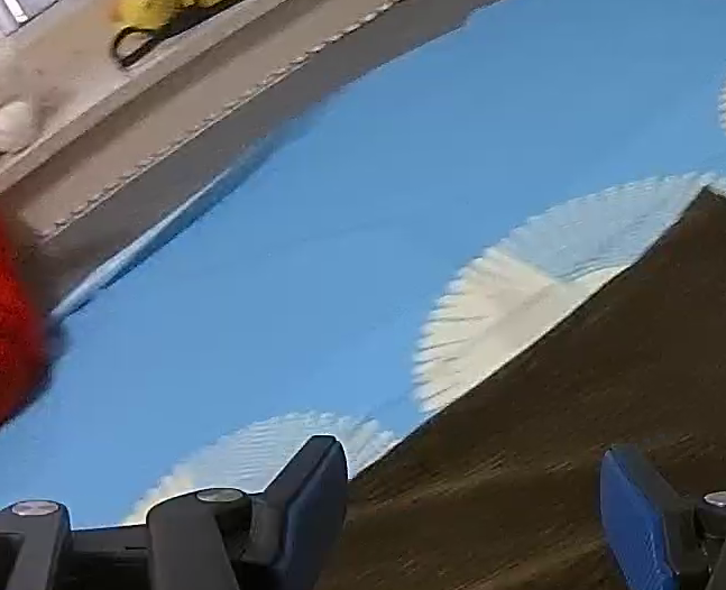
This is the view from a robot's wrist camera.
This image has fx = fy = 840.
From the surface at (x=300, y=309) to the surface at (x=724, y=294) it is 38 cm.
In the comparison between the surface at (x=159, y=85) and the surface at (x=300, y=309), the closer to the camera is the surface at (x=300, y=309).
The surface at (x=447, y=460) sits 50 cm from the camera.
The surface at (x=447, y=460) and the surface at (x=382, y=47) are 85 cm apart.
